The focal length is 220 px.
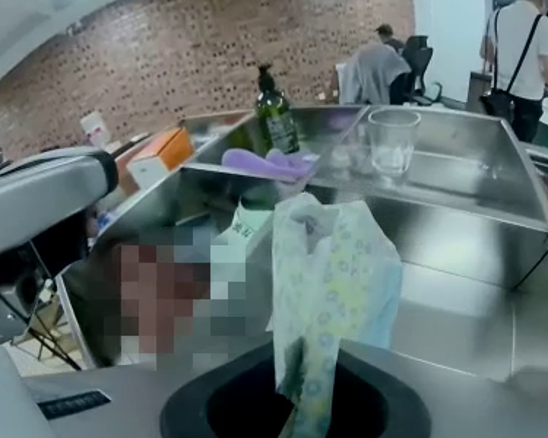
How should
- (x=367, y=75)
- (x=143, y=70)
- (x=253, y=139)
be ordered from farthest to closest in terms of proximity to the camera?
1. (x=143, y=70)
2. (x=367, y=75)
3. (x=253, y=139)

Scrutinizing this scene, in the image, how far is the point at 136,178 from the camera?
0.457 meters

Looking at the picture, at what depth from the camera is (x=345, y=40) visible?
10.609 ft

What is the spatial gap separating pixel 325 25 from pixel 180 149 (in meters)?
4.174

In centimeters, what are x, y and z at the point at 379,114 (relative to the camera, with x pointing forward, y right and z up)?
(29.4, 15.7, 16.1)

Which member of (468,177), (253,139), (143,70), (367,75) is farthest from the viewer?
(143,70)

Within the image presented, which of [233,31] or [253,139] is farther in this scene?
[233,31]

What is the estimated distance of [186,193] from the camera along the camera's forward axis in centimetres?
32.8

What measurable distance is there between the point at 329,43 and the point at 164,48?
8.822 feet

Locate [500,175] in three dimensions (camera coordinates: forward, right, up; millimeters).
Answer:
(220, 323, 65)

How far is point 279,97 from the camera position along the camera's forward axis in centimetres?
33.6

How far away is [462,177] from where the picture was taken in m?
0.258

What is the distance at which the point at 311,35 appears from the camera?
305.8cm

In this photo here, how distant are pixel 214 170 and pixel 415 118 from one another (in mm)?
293

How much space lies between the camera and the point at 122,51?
239.4 centimetres

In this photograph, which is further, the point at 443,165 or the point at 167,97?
the point at 167,97

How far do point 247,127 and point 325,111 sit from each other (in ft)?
0.473

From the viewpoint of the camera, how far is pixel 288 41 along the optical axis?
3025 mm

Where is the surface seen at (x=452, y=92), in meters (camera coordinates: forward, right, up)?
(3.528, 3.820, 2.833)

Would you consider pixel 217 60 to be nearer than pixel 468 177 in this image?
No

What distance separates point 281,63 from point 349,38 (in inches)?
57.52

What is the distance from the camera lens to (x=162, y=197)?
30.3 centimetres

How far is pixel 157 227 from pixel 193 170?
97mm
